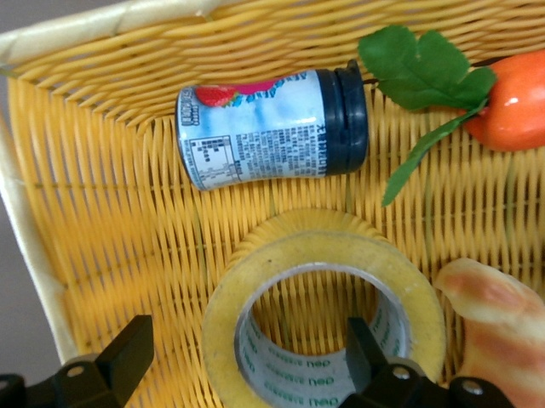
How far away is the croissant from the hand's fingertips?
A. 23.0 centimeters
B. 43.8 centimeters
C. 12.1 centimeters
C
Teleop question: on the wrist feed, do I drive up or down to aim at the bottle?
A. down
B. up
B
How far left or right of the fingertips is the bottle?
Right: 1.0 centimeters.
